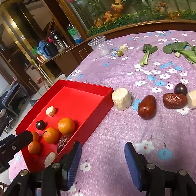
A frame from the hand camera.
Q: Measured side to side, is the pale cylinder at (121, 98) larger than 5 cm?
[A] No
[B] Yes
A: A
